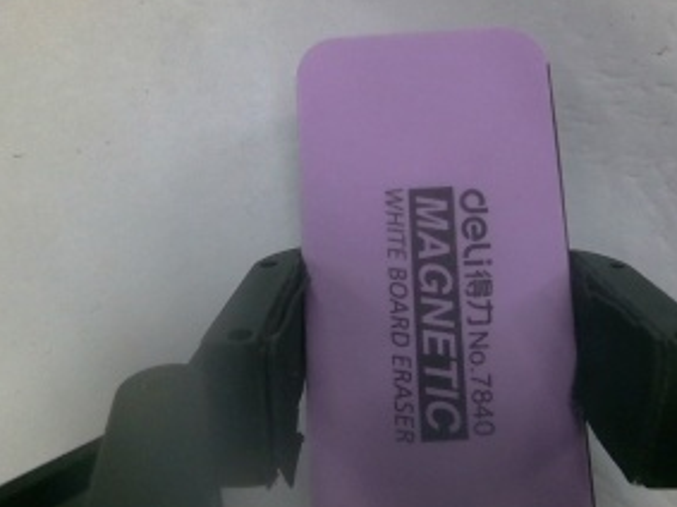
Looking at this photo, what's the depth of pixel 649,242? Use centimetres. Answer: 11.9
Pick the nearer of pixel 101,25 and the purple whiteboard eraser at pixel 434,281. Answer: purple whiteboard eraser at pixel 434,281
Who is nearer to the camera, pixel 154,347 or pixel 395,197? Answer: pixel 395,197
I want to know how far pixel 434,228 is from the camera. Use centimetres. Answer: 8.3
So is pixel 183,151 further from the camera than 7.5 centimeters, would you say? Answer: yes
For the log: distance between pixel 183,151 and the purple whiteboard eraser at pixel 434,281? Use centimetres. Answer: 8.1
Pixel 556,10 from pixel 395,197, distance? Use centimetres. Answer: 8.3
